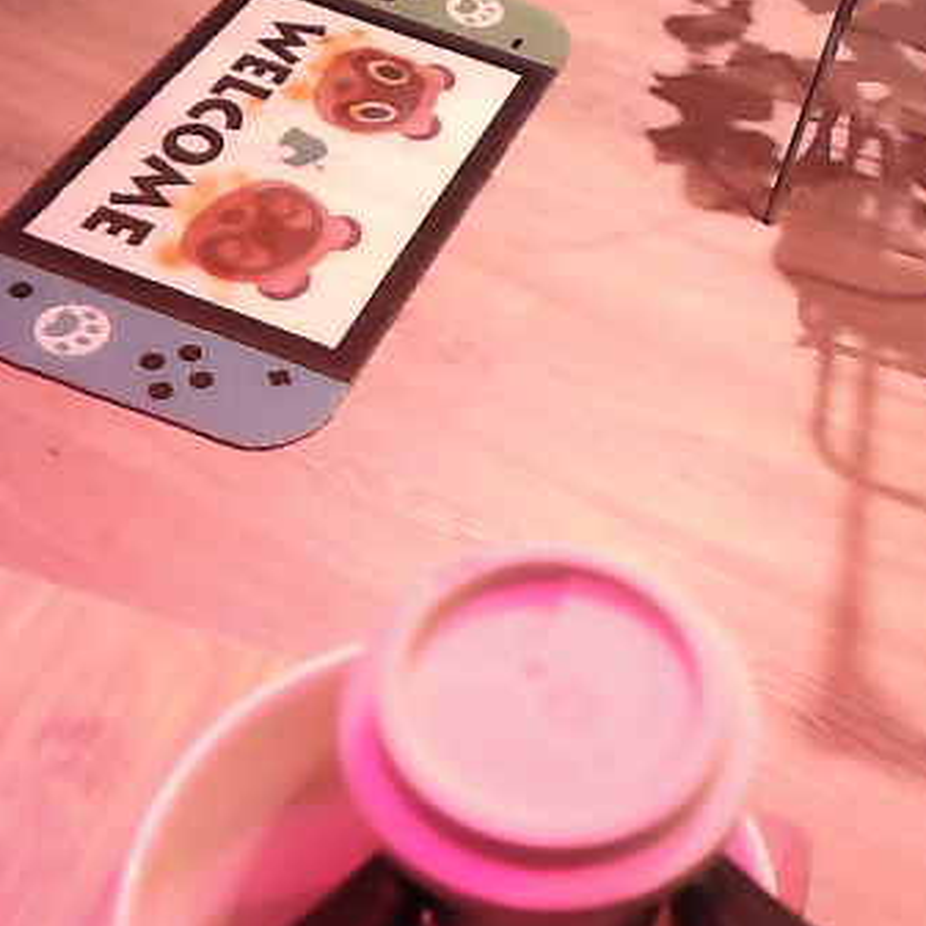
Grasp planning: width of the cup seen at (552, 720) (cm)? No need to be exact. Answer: About 3 centimetres.
